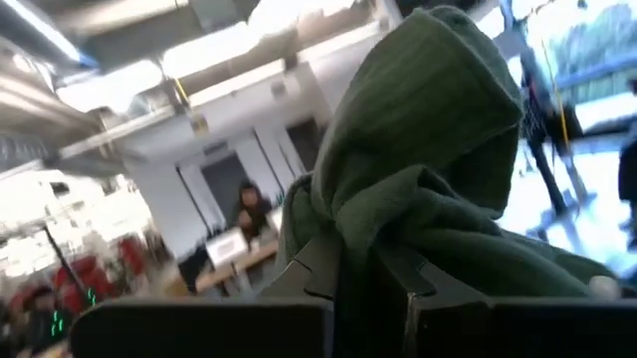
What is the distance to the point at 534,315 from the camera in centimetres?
3.4

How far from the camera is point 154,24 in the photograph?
2964 millimetres

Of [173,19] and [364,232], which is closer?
[364,232]

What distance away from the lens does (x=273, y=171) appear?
3933 mm

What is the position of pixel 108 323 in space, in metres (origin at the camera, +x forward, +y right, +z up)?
(0.036, -0.024, -0.016)

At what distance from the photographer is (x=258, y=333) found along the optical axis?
3.6cm

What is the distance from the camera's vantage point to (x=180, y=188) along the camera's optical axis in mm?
3870

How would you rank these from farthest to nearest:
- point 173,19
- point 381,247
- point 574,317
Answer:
point 173,19, point 381,247, point 574,317

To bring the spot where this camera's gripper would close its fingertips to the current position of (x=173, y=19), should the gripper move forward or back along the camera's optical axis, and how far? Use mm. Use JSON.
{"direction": "forward", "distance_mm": 2868}

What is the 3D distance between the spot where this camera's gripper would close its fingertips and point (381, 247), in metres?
0.026

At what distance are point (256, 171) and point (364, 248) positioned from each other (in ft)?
12.855

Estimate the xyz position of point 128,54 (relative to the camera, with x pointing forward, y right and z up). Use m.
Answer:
(2.945, -1.777, 1.184)

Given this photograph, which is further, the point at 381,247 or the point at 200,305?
the point at 381,247

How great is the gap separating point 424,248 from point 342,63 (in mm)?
4117

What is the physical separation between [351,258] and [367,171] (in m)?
0.030

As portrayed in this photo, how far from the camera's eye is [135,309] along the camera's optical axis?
3.5 centimetres

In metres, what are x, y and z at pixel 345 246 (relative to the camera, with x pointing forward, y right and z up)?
(0.087, 0.007, -0.017)

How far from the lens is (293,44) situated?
12.304ft

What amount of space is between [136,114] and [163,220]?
1.265m

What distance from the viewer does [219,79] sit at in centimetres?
370.1

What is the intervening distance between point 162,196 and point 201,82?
1434 millimetres

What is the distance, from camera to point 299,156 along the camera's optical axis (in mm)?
3955

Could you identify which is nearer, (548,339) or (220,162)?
(548,339)

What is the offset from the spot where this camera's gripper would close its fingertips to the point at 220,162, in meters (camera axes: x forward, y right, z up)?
(3.790, -1.232, 0.259)

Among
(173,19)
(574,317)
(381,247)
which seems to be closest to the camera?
(574,317)
